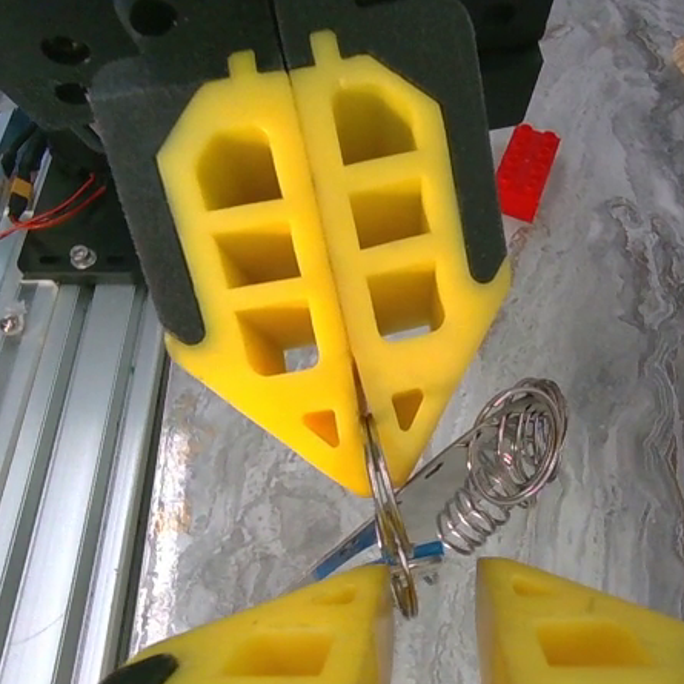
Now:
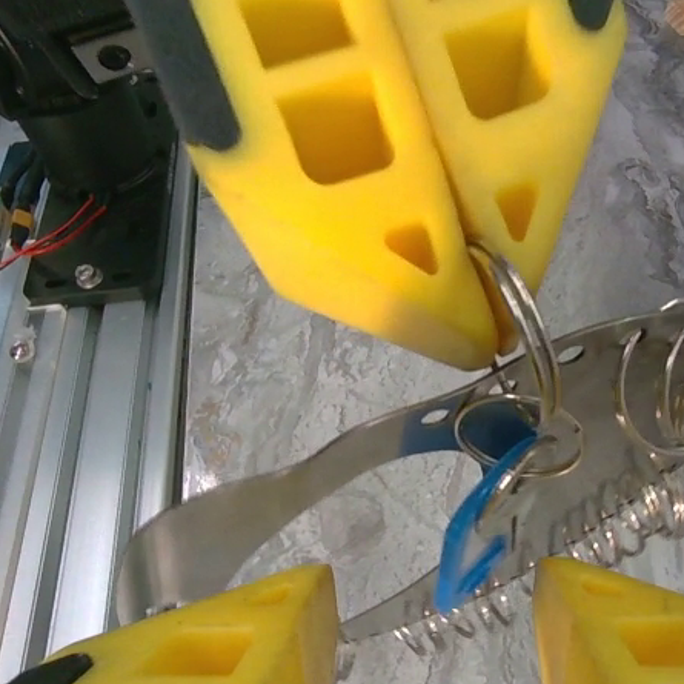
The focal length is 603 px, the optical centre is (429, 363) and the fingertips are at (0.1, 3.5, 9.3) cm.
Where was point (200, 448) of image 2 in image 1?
[175, 437]
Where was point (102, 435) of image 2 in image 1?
[83, 412]
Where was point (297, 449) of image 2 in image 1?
[266, 449]
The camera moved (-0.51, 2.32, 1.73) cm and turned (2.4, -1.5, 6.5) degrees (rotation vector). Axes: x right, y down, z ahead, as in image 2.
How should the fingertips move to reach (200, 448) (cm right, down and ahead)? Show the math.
Same point in image 1: (175, 437)
Lens distortion: small
With the camera's turn undone = (175, 437) rotated by (-2.4, 1.5, -6.5) degrees = (203, 489)
Disparity in y = 489 - 448 = 41 px
Pixels from centre = 489 - 363 = 126 px
Depth = (focal length · move down - pixels from centre · move ahead) / disparity = (603 · 2.32 - 126 · 1.73) / 41 = (1398.96 - 217.98) / 41 = 1180.98 / 41 = 28.8 cm
Right of the camera = (x - centre x) · depth / focal length = (200 - 429) · 28.8 / 603 = -10.9 cm
Down from the camera = (y - centre y) · depth / focal length = (448 - 363) · 28.8 / 603 = 4.1 cm
From the fingertips = (right, down, depth) - fingertips = (-10.9, 4.1, 28.8) - (0.1, 3.5, 9.3) = (-11.0, 0.6, 19.5) cm
Between the fingers? no
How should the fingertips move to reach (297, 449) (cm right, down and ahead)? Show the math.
Same point in image 1: (266, 449)
Lens distortion: small
With the camera's turn undone = (266, 449) rotated by (-2.4, 1.5, -6.5) degrees = (294, 491)
Disparity in y = 491 - 449 = 42 px
Pixels from centre = 491 - 363 = 128 px
Depth = (focal length · move down - pixels from centre · move ahead) / disparity = (603 · 2.32 - 128 · 1.73) / 42 = (1398.96 - 221.44) / 42 = 1177.52 / 42 = 28.0 cm
Right of the camera = (x - centre x) · depth / focal length = (297 - 429) · 28.0 / 603 = -6.1 cm
Down from the camera = (y - centre y) · depth / focal length = (449 - 363) · 28.0 / 603 = 4.0 cm
From the fingertips = (right, down, depth) - fingertips = (-6.1, 4.0, 28.0) - (0.1, 3.5, 9.3) = (-6.2, 0.5, 18.7) cm
Between the fingers? no
